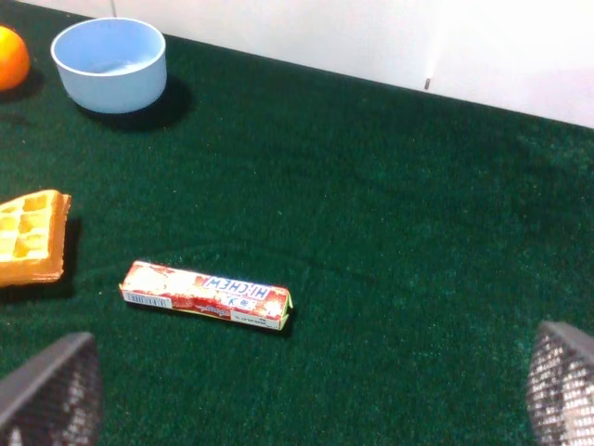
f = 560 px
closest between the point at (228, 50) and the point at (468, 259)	the point at (468, 259)
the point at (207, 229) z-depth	499 mm
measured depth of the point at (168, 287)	431 mm
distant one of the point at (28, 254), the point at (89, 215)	the point at (89, 215)
